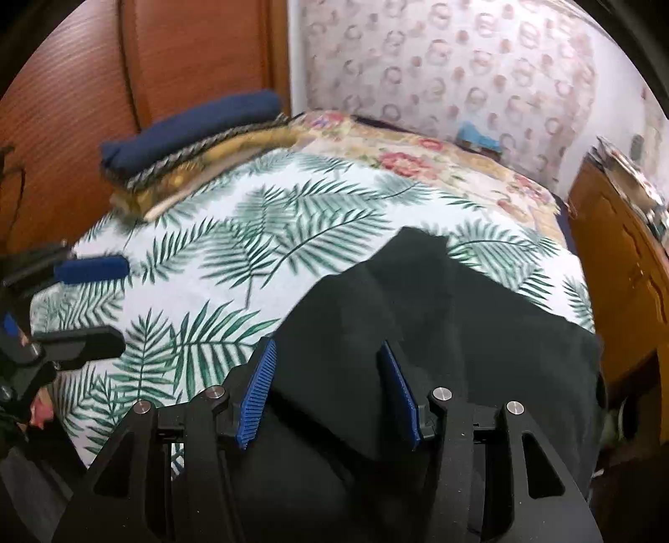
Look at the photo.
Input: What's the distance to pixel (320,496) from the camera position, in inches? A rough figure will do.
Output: Around 4 inches
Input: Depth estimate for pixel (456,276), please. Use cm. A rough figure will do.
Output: Around 21 centimetres
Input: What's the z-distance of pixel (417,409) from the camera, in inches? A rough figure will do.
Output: Around 3 inches
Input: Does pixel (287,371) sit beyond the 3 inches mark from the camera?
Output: Yes
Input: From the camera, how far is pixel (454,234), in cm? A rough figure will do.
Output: Around 25 centimetres
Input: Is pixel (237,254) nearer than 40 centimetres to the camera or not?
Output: Yes
